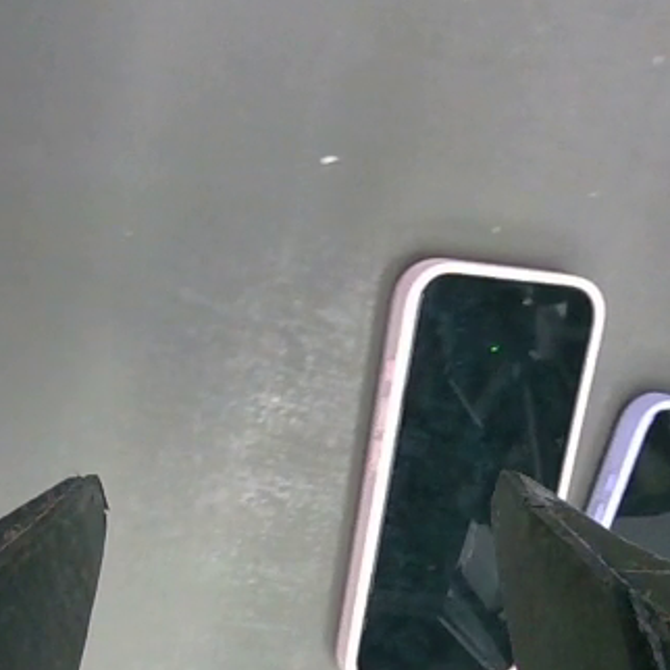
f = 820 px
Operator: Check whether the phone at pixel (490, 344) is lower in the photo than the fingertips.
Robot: no
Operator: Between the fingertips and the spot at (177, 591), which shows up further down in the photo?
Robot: the spot at (177, 591)
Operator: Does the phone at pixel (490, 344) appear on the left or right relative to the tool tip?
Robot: right
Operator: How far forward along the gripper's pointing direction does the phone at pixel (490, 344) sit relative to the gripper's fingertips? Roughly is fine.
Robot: around 0.10 metres
